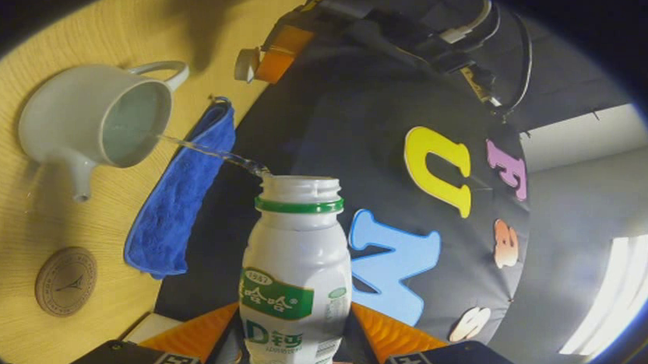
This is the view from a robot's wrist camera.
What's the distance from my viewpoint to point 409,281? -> 0.536 meters
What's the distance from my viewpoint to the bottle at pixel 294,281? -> 0.090 meters
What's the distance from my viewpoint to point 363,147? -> 0.600 meters
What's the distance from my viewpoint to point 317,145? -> 0.576 meters
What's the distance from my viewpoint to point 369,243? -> 0.537 meters
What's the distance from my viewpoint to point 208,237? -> 0.426 meters
